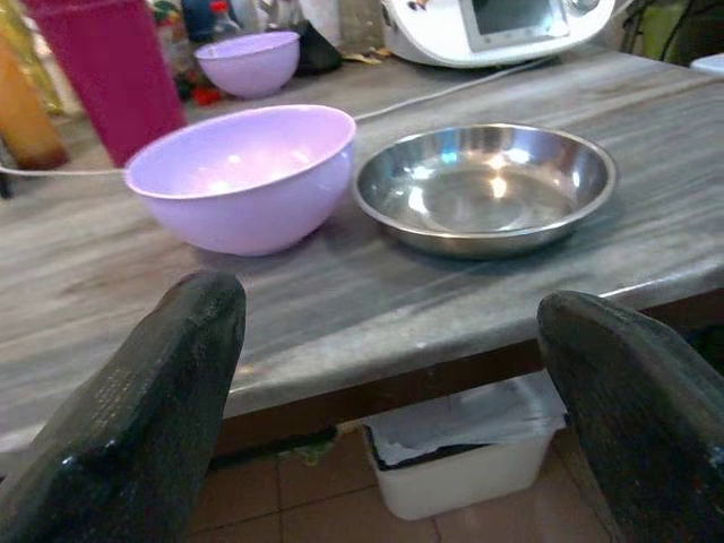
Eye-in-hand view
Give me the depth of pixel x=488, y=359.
22.9 cm

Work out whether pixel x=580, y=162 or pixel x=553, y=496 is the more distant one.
pixel x=553, y=496

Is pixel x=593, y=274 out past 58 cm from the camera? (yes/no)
no

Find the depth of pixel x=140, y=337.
7.0 cm

